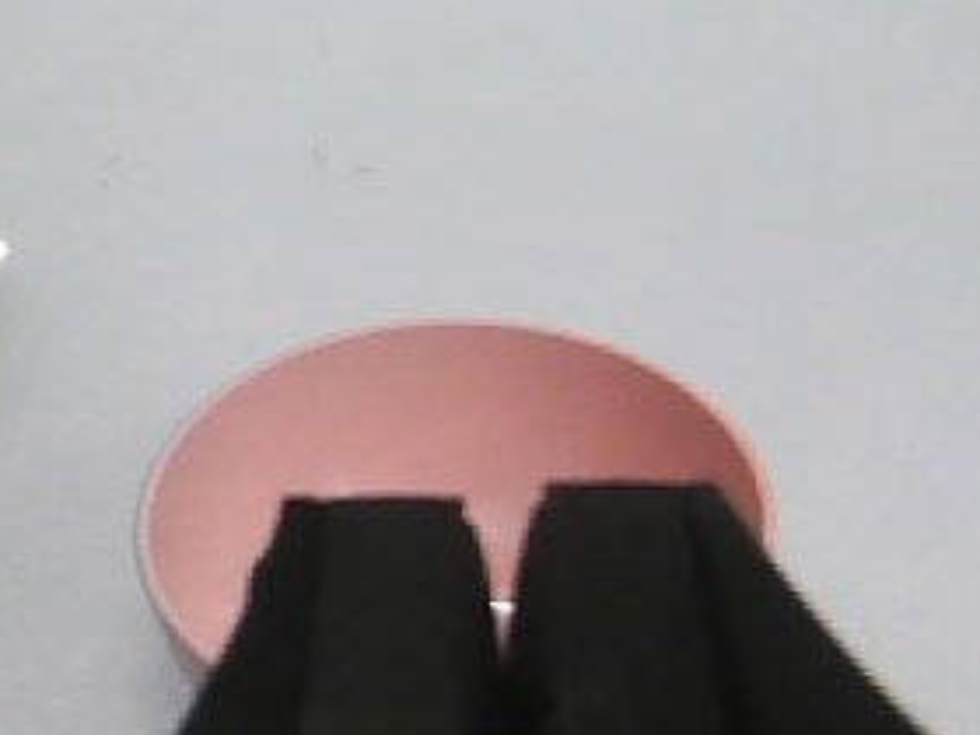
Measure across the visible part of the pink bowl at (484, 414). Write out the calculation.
Real span ≈ 13.5 cm
Edge pixels: (140, 524), (726, 420)
Span in pixels = sqrt((726 - 140)^2 + (524 - 420)^2) = 595 px
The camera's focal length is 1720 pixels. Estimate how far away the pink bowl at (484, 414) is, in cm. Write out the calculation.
Depth = focal length * real span / span in pixels = 1720 * 13.5 / 595 = 39.0 cm
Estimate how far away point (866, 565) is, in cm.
43.8
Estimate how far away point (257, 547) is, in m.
0.388
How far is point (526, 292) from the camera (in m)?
0.550
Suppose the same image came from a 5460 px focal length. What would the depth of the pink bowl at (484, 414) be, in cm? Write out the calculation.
Depth = focal length * real span / span in pixels = 5460 * 13.5 / 595 = 123.9 cm
